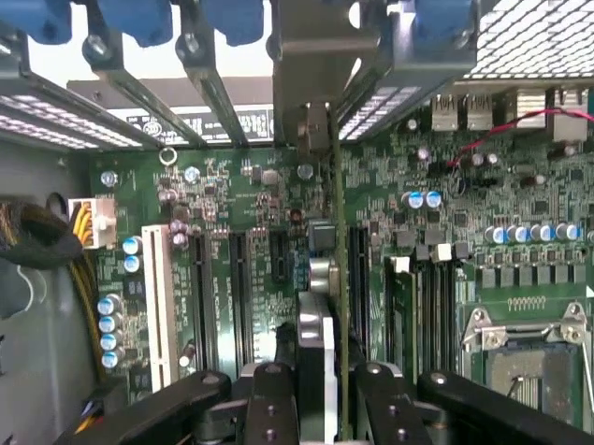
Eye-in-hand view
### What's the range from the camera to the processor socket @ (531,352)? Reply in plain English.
Along the camera's viewing axis, the processor socket @ (531,352) is 201 mm out.

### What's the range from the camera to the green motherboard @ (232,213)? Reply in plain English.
Along the camera's viewing axis, the green motherboard @ (232,213) is 191 mm out.

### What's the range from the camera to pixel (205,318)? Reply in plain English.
Along the camera's viewing axis, pixel (205,318) is 191 mm out.

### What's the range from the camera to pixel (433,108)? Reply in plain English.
Along the camera's viewing axis, pixel (433,108) is 179 mm out.

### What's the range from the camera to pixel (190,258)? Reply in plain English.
Along the camera's viewing axis, pixel (190,258) is 189 mm out.

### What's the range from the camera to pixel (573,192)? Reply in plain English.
Along the camera's viewing axis, pixel (573,192) is 201 mm out.

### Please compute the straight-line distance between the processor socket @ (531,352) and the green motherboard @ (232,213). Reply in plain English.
Straight-line distance, the processor socket @ (531,352) to the green motherboard @ (232,213): 181 mm.

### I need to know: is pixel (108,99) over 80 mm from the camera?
Yes

